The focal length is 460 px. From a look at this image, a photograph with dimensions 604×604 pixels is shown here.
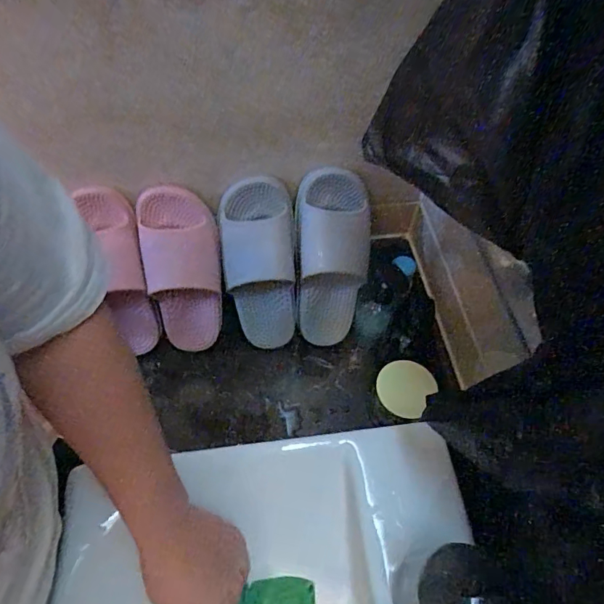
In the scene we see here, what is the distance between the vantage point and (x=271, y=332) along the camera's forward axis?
712 millimetres

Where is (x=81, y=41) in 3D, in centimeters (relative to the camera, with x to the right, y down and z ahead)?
(-20.8, -24.7, 43.3)

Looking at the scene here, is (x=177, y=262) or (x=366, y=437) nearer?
(x=366, y=437)

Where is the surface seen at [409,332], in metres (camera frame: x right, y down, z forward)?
(0.159, 0.044, 0.673)

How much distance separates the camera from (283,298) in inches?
26.14

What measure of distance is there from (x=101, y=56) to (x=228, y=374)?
0.45 meters

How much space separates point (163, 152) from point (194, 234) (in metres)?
0.11

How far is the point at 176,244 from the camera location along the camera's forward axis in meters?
0.61

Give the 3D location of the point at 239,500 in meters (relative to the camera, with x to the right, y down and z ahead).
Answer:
(-0.074, 0.234, 0.539)

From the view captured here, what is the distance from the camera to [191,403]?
68.5 centimetres

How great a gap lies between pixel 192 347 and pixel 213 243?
6.98 inches

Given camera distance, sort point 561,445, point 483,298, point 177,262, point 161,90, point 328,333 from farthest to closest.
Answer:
1. point 328,333
2. point 177,262
3. point 483,298
4. point 161,90
5. point 561,445

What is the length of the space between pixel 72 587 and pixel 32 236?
1.242 feet

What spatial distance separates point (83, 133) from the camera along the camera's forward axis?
0.53 metres

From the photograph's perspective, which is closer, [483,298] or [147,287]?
[483,298]

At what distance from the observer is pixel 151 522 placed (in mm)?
407

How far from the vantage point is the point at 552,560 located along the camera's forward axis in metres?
0.43

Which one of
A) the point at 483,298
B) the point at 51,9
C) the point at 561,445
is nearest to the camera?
the point at 51,9

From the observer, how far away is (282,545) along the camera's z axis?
53.6cm

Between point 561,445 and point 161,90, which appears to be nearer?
point 561,445

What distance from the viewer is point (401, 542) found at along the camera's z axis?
19.87 inches

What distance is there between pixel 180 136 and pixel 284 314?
285 millimetres

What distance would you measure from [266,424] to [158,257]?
0.29m
